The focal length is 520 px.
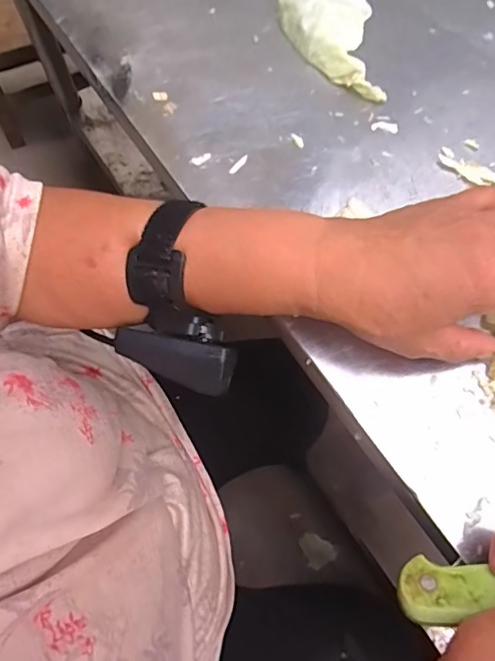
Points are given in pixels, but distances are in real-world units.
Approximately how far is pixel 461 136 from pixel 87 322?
1.000 feet

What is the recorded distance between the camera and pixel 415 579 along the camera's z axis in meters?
0.263

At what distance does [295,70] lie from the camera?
405 mm

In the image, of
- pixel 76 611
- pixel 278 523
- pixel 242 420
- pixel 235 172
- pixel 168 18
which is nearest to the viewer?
pixel 76 611

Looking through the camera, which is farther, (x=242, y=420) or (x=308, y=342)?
(x=242, y=420)

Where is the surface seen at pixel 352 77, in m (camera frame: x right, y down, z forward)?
(0.079, -0.191, 0.392)

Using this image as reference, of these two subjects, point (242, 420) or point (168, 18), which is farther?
point (242, 420)

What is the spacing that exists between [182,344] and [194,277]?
0.145ft

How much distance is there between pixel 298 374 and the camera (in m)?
0.678

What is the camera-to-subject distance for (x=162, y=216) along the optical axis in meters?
0.285

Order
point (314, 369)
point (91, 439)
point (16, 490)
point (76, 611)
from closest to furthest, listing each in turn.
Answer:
1. point (16, 490)
2. point (76, 611)
3. point (91, 439)
4. point (314, 369)

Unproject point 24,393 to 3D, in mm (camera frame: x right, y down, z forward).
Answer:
(-117, 33, 271)

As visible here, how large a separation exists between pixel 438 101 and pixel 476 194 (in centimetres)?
15.0

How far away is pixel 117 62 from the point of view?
1.316 feet

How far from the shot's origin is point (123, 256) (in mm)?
282

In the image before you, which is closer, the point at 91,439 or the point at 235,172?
the point at 91,439

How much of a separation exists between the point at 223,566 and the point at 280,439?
0.298 meters

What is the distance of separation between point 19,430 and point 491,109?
0.405 meters

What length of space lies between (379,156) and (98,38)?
241 millimetres

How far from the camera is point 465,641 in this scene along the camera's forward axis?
23.3cm

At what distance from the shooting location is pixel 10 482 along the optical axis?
0.223 m

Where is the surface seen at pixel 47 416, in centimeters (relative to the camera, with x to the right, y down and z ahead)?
(-10.6, 4.5, 27.4)

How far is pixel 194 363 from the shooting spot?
29.7 cm
